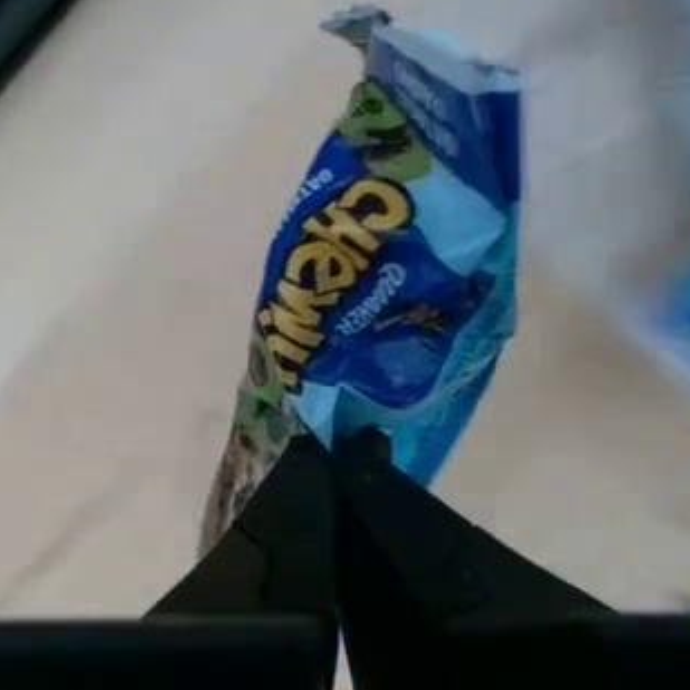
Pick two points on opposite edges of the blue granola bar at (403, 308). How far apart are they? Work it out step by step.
True span: about 3.7 cm
Edges: (262, 275), (509, 334)
Span in pixels = sqrt((509 - 262)^2 + (334 - 275)^2) = 254 px
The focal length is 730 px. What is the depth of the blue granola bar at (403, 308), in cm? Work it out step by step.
Depth = focal length * true span / span in pixels = 730 * 3.7 / 254 = 10.6 cm
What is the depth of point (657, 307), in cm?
21.0
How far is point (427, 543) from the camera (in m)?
0.071
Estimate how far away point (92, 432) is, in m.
0.241
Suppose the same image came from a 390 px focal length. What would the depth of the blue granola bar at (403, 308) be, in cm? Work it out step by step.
Depth = focal length * true span / span in pixels = 390 * 3.7 / 254 = 5.7 cm
